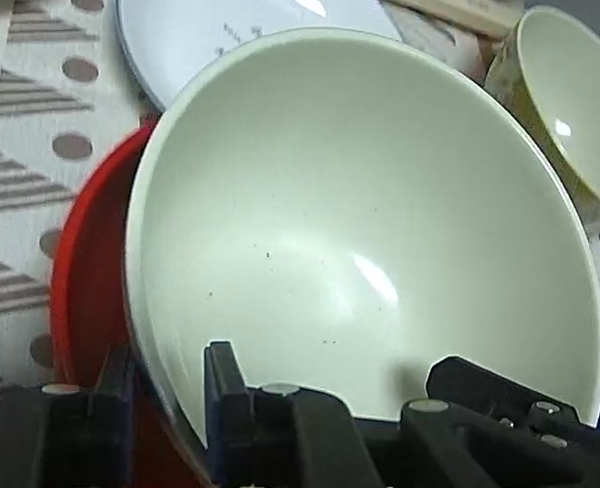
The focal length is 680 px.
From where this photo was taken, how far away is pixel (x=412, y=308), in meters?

~0.24 meters.

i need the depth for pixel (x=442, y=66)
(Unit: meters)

~0.20 meters.

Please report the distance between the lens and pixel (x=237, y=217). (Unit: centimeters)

~21 centimeters.

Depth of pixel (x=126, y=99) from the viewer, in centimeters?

~31 centimeters.

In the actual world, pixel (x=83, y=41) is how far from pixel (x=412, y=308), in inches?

~8 inches.

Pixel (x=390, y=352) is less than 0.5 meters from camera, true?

Yes.

